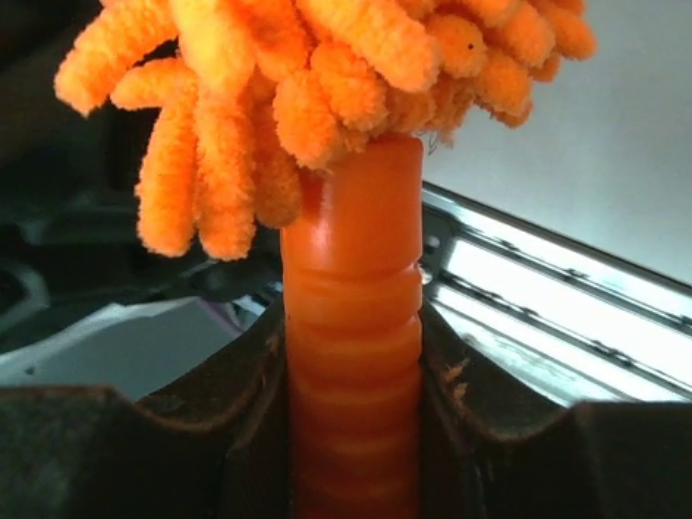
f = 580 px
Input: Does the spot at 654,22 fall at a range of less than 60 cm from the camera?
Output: yes
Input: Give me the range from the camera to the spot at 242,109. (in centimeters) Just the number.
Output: 7.8
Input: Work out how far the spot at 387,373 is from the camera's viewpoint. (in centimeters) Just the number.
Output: 9.9
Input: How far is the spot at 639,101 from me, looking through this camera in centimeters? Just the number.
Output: 27.9
